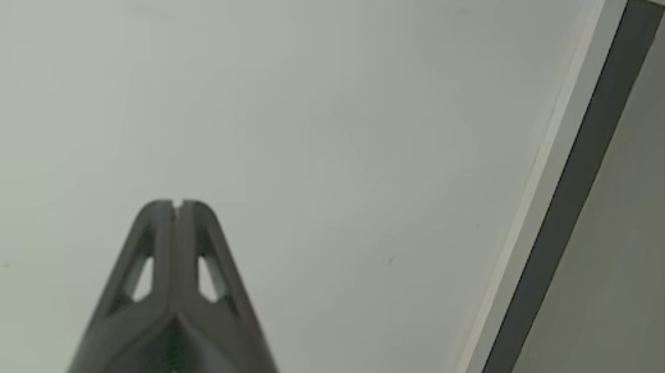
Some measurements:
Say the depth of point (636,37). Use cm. 66.0 centimetres or so.
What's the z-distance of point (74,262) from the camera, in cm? Approximately 61.0 centimetres.
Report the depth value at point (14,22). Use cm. I'd estimate 49.0 centimetres.
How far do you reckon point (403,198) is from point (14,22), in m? They're about 0.423 metres apart.
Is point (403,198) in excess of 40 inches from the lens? no
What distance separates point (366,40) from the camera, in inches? Around 23.3 inches.
